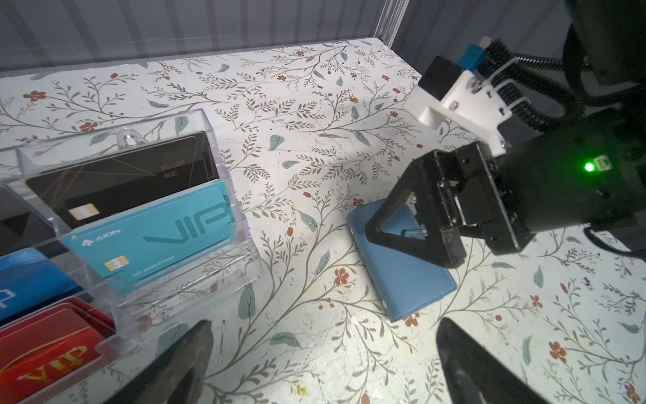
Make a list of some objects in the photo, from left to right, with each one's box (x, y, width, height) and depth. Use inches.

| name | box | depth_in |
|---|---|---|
| clear acrylic card holder | [5, 110, 256, 294] | 7.1 |
| black card | [26, 132, 193, 96] | 5.4 |
| light blue card | [61, 180, 174, 103] | 5.9 |
| red card | [61, 298, 55, 40] | 6.0 |
| blue leather wallet | [346, 200, 111, 122] | 8.1 |

